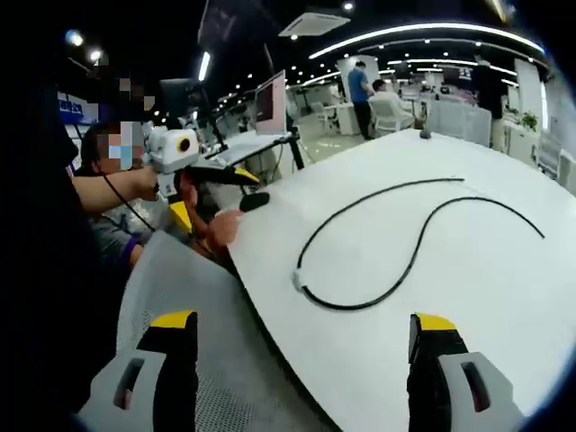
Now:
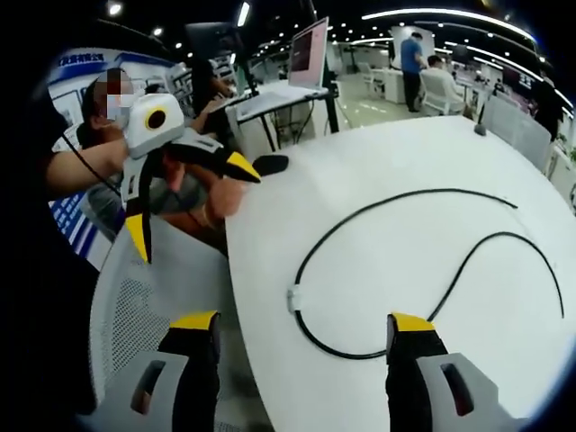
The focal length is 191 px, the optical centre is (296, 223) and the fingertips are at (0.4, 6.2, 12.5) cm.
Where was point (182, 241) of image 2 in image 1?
[198, 260]
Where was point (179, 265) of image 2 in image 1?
[197, 281]
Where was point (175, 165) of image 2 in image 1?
[189, 187]
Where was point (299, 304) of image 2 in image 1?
[304, 281]
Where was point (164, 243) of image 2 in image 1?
[183, 263]
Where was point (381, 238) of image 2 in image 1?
[355, 228]
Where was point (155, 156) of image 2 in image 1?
[178, 176]
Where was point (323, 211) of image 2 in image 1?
[305, 222]
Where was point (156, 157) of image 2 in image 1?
[178, 177]
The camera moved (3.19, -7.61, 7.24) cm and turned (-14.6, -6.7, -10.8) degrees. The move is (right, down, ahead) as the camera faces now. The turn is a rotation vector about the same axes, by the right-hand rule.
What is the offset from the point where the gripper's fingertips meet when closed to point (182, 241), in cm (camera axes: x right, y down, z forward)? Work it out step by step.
Match in image 1: (198, 260)
Lens distortion: noticeable, but triangulation still works here
Corrected for the turn = (198, 260) rotated by (14.6, 6.7, 10.8) degrees = (225, 195)
Disparity in y = 195 − 241 = -46 px
Pixels from centre = 195 − 223 = -28 px
Depth = (focal length × move down − pixels from centre × move ahead) ÷ disparity = (191 × (-7.61) − (-28) × 7.24) ÷ (-46) = (-1453.51 − (-202.72)) ÷ (-46) = -1250.79 ÷ (-46) = 27.2 cm
Right of the camera ≈ -18.7 cm
Down from the camera ≈ 3.0 cm
From the fingertips = (right, down, depth) − fingertips = (-18.7, 3.0, 27.2) − (0.4, 6.2, 12.5) = (-19.1, -3.2, 14.7) cm
Would the fingertips close on that exact spot? no
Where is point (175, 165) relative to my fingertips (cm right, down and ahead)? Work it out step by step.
Match in image 1: (189, 187)
Lens distortion: too large to triangulate
Depth ≈ 20.7 cm
Right of the camera ≈ -16.0 cm
Down from the camera ≈ -7.7 cm
From the fingertips = (right, down, depth) − fingertips = (-16.0, -7.7, 20.7) − (0.4, 6.2, 12.5) = (-16.4, -13.9, 8.2) cm
Would the fingertips close on that exact spot? no
